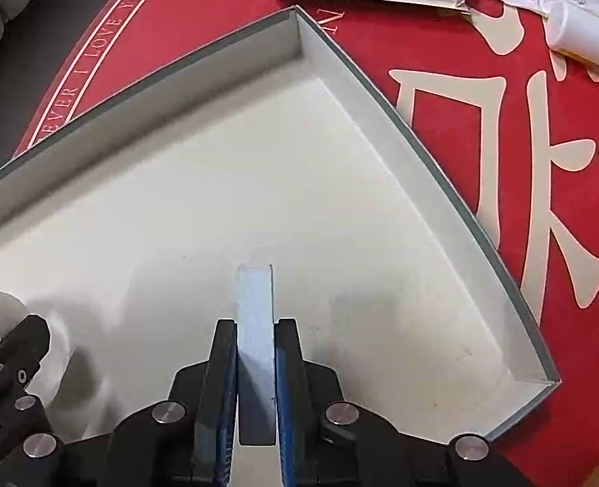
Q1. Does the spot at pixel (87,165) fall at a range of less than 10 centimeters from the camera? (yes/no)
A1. no

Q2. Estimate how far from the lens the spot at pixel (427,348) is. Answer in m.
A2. The spot at pixel (427,348) sits about 0.167 meters away.

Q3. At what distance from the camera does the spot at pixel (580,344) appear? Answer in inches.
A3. About 6.4 inches.

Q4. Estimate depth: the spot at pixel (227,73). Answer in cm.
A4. It's about 20.1 centimeters away.

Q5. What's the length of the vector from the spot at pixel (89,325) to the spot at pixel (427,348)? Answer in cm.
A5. Estimated: 15.3 centimeters.

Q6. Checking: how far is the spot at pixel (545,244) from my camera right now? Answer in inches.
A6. Around 7.0 inches.

